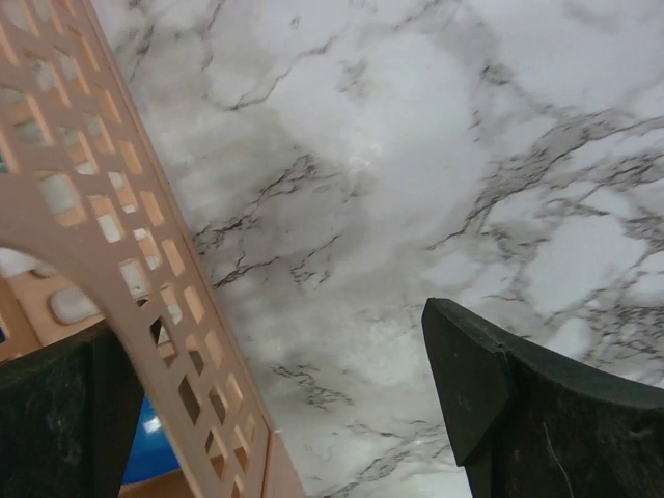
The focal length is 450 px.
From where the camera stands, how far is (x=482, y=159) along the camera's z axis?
20.1 centimetres

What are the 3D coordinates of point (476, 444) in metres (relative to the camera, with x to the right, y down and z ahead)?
(0.034, 0.046, 0.107)

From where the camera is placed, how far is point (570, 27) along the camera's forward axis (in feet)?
0.637

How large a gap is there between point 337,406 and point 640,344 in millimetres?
150

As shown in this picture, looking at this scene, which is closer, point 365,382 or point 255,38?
point 255,38

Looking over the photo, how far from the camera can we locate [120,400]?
11.4cm

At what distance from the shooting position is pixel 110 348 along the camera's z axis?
0.109m

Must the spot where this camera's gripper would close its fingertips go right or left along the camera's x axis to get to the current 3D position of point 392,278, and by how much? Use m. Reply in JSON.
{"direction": "right", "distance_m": 0.041}

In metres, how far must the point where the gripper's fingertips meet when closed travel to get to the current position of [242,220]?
0.064

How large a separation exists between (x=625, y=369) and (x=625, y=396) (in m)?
0.188

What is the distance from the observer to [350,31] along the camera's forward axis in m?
0.188

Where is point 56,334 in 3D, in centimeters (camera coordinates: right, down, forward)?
(-12.4, 3.9, 19.6)

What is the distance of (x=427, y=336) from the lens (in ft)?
0.495

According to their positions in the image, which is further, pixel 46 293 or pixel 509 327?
pixel 509 327

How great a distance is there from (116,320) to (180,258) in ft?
0.228

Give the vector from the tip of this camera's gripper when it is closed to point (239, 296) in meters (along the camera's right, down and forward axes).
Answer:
(-0.029, 0.002, 0.055)

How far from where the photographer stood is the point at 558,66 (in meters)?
0.197

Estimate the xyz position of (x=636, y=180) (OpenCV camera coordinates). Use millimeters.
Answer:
(138, -31, 208)

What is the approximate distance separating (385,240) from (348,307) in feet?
0.116

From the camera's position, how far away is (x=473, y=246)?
0.207m

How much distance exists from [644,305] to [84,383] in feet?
0.782

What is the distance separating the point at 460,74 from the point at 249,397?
0.168 metres

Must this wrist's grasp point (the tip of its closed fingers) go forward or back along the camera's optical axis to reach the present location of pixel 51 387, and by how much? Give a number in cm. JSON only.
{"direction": "back", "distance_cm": 6.5}

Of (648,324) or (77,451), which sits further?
(648,324)

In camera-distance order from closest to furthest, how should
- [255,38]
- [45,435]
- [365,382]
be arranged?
1. [45,435]
2. [255,38]
3. [365,382]

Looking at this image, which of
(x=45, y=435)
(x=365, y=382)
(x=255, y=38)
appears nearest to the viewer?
(x=45, y=435)

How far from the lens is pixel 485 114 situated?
0.648 ft
